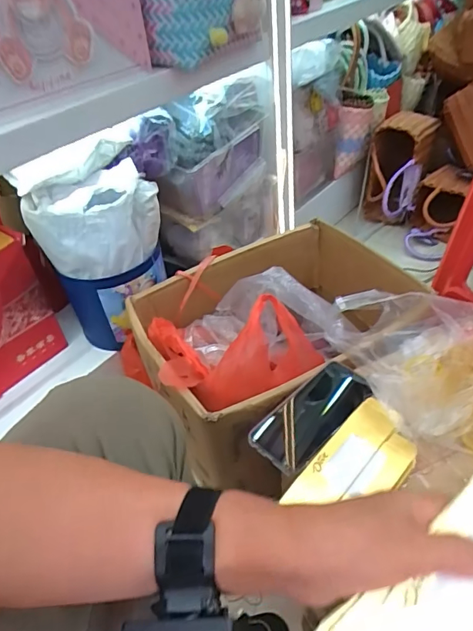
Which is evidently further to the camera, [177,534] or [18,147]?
[18,147]

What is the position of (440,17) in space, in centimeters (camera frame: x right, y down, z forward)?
(66.2, -96.2, 150.2)

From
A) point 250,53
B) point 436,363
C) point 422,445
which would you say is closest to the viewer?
point 422,445

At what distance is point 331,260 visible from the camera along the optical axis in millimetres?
968

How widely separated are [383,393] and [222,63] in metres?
0.633

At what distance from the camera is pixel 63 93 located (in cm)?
67.7

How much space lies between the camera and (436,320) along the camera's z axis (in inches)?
24.80

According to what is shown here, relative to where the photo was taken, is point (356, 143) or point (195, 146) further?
point (356, 143)

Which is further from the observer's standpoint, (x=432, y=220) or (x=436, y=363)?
(x=432, y=220)

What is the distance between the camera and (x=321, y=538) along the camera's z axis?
0.270 meters

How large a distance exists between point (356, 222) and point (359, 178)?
133mm

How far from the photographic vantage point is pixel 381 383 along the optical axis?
0.552 meters

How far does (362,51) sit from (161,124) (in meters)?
0.744

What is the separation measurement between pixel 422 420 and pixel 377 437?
55 mm

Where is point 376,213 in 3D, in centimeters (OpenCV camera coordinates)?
(42.9, -31.1, 142.1)

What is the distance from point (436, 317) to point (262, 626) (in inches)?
19.00

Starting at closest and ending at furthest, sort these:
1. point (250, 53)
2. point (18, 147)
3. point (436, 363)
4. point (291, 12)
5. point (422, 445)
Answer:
point (422, 445) < point (436, 363) < point (18, 147) < point (250, 53) < point (291, 12)

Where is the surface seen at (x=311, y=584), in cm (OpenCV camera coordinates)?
(4.5, 16.1, 27.9)

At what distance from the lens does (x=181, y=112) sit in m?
0.889

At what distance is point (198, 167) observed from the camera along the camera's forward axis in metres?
0.914

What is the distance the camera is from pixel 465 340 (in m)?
0.589

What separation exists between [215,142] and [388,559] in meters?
0.814

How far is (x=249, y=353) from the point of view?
67.1 cm
